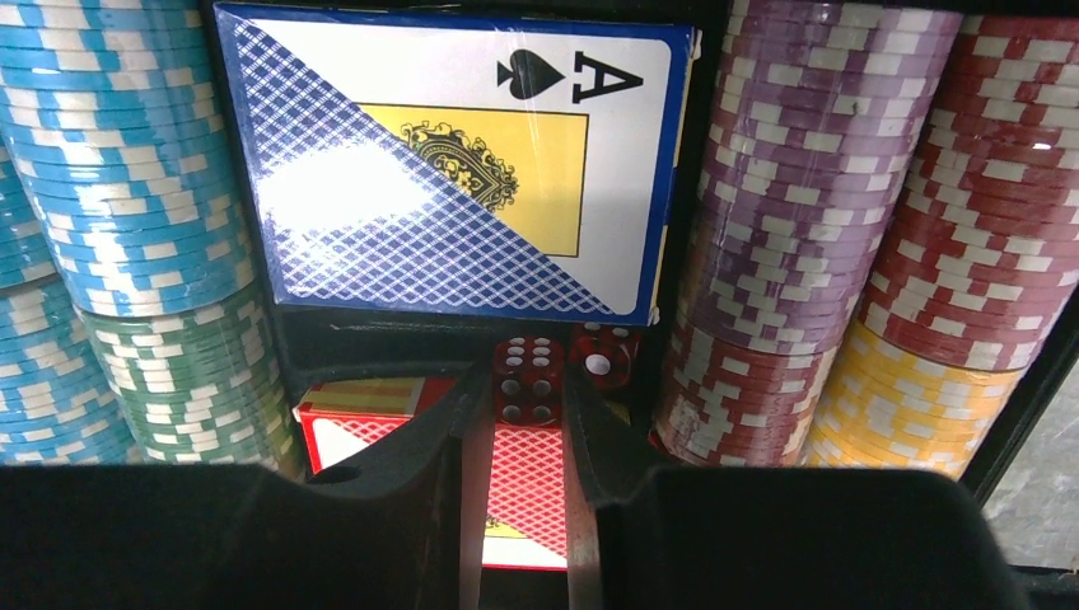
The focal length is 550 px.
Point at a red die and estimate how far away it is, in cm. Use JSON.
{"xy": [529, 356], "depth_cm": 14.2}
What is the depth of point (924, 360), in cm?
12.2
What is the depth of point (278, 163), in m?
0.12
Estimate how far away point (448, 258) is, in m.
0.13
